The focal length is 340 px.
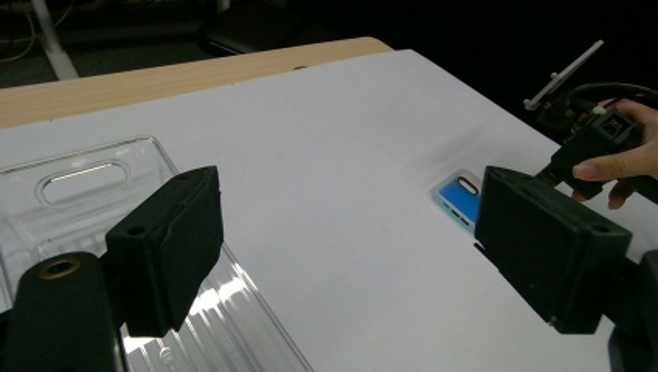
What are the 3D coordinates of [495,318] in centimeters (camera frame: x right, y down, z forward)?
(14.7, 11.7, 29.4)

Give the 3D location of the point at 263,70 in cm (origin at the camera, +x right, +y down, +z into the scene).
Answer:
(-10.2, -17.9, 52.2)

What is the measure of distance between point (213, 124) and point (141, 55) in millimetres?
1531

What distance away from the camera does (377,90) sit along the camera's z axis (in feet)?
1.705

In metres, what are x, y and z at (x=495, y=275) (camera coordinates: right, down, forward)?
(0.163, 0.087, 0.327)

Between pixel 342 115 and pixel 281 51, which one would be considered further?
pixel 281 51

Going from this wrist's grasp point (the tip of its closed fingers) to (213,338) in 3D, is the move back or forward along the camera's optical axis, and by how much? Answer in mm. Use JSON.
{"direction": "forward", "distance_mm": 118}

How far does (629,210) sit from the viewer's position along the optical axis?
0.460 metres

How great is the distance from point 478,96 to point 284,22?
78.4cm

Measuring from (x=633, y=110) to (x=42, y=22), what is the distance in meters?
1.777

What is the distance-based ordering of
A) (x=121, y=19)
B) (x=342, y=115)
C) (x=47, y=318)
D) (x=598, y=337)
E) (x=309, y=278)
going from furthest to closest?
(x=121, y=19), (x=342, y=115), (x=598, y=337), (x=309, y=278), (x=47, y=318)

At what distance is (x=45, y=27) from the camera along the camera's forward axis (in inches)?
51.01

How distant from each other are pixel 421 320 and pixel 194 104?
1.103ft

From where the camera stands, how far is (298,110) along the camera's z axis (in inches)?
17.18

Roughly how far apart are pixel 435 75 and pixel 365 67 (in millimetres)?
140

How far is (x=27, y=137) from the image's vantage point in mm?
309

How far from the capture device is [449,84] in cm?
59.9

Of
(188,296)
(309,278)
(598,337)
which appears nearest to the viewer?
(188,296)

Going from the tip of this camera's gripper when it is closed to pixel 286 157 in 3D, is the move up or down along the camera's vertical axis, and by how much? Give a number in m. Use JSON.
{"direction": "up", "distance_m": 0.034}

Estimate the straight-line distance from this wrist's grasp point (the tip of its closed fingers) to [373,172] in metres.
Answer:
0.281

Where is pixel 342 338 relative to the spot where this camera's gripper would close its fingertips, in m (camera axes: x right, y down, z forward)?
(0.000, 0.113, 0.140)

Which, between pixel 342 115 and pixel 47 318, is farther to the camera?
pixel 342 115

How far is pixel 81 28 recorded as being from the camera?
63.68 inches

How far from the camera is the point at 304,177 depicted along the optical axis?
358 mm

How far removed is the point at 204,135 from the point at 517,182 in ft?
1.108

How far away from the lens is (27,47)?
1.410 m

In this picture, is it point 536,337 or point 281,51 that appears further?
point 281,51
